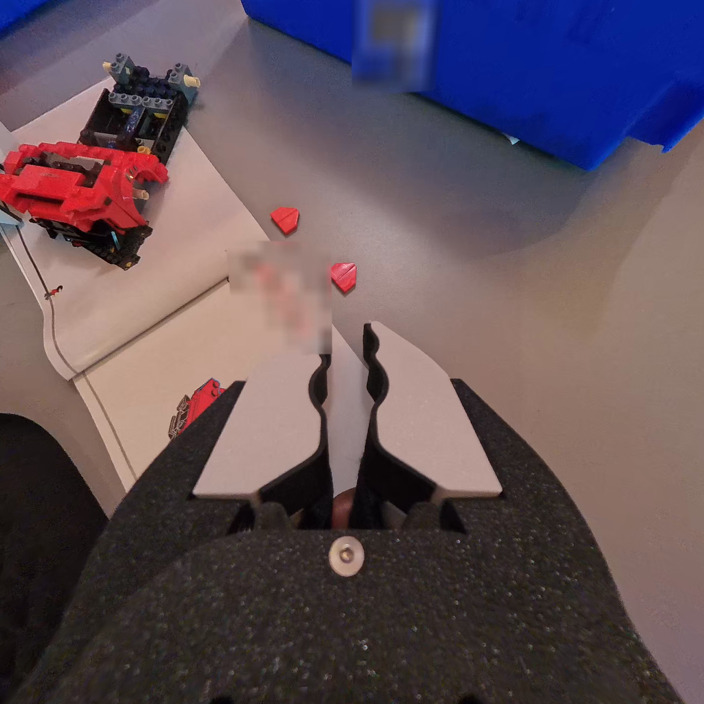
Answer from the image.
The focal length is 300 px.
Input: Which of the point at (688, 33) and the blue bin seen at (514, 72) is at the front, depth-wise?
Output: That's the point at (688, 33).
Input: What is the direct line distance between the grey table seen at (533, 304) and the point at (186, 172)?
Output: Best guess: 220 mm.
Input: What's the depth to the point at (186, 172)?
Output: 186 mm, roughly.
Input: Report the depth value at the point at (57, 506).
Output: The depth is 129 mm.
Input: Of the point at (108, 123) and the booklet seen at (160, 323), which is a longer way from the camera?
Output: The point at (108, 123).
